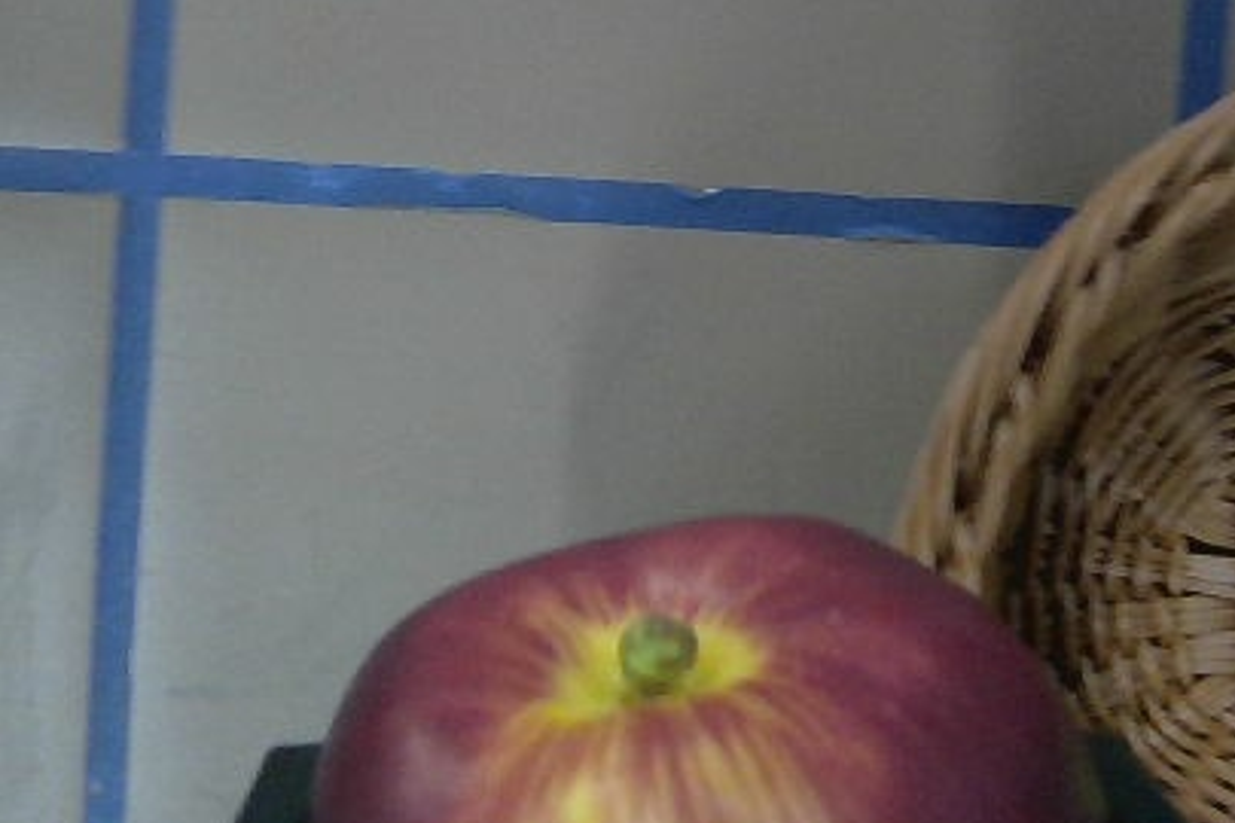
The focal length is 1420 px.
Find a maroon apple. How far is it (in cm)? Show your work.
Location: (721, 763)
Edge pixels: (321, 766), (1087, 766)
Size in pixels = 1087 - 321 = 766 px
Physical size ≈ 7.5 cm
Depth = focal length · physical size / size in pixels = 1420 · 7.5 / 766 = 13.9 cm
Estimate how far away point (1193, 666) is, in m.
0.305
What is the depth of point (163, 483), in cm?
32.3
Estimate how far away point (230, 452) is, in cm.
32.2
